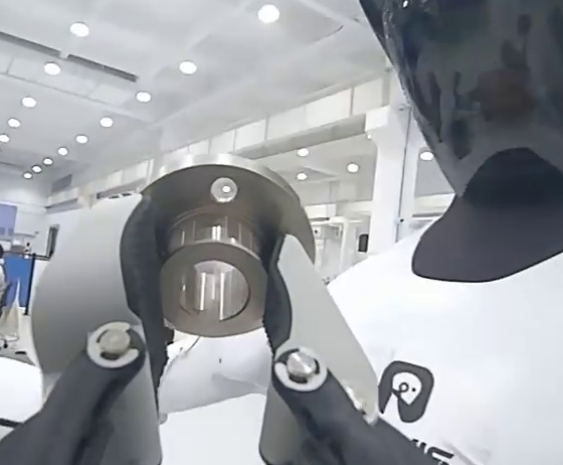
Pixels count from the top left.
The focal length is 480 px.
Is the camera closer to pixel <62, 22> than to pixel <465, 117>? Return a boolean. False
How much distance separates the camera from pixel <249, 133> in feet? About 27 ft
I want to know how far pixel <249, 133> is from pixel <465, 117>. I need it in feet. About 26 ft
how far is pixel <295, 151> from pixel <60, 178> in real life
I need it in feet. About 13 ft
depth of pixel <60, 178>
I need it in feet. About 25 ft
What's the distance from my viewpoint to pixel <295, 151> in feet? About 26 ft
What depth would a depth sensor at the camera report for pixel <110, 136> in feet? About 26 ft
